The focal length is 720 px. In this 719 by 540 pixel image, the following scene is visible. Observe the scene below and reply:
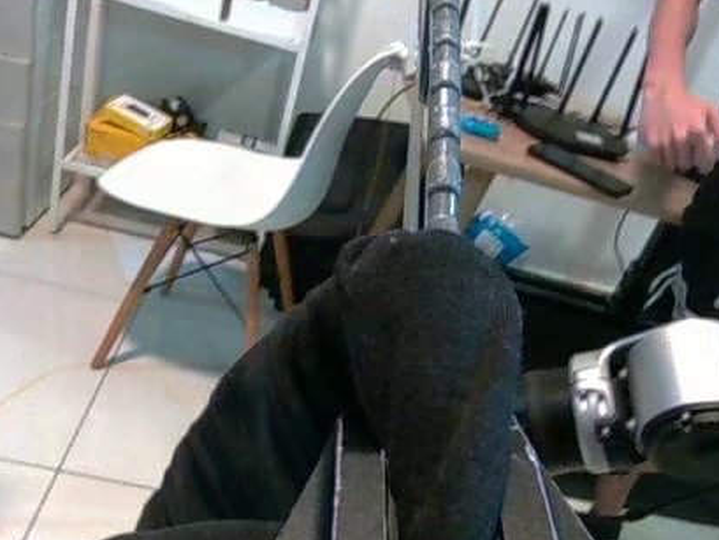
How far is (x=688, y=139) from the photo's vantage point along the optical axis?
90.8 centimetres

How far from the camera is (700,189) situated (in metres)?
1.048

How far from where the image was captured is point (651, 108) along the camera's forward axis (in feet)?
3.106

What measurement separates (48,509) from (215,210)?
57.2cm

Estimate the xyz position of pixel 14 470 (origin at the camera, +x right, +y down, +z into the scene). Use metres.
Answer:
(-0.585, 0.341, 1.192)

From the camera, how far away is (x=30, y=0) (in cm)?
155.2

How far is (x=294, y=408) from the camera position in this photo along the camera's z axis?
0.126 meters

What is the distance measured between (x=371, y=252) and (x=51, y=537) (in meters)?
1.191

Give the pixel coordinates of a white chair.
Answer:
(259, 182)

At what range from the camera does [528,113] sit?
118.9cm

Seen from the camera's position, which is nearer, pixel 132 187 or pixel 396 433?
pixel 396 433

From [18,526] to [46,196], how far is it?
104.6 centimetres

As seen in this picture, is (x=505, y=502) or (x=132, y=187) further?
(x=132, y=187)

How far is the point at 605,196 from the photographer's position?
3.394 feet

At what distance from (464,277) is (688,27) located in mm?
1043

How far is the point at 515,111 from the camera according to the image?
118.4 centimetres

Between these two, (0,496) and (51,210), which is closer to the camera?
(0,496)

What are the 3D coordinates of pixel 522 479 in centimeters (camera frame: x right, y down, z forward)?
(1.9, 2.4, 7.9)
